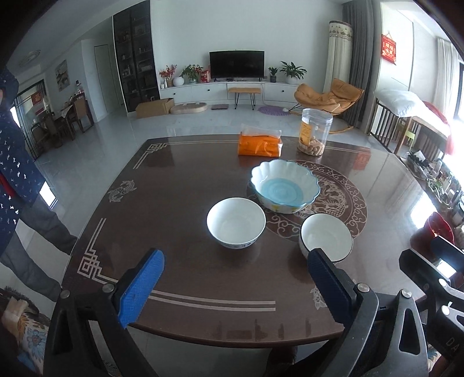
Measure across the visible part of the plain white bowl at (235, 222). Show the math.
True span ≈ 11.0 cm
Edges: (213, 205), (257, 238)
Span in the image = √((257 - 213)² + (238 - 205)²) = 55 px
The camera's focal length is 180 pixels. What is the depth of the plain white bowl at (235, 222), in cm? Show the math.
Distance from the camera = focal length × true span / span in the image = 180 × 11.0 / 55 = 36.0 cm
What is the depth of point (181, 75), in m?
2.38
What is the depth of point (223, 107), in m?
2.55
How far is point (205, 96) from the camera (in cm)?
254.2
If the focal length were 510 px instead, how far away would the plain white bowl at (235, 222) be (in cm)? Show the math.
Distance from the camera = focal length × true span / span in the image = 510 × 11.0 / 55 = 102.0 cm
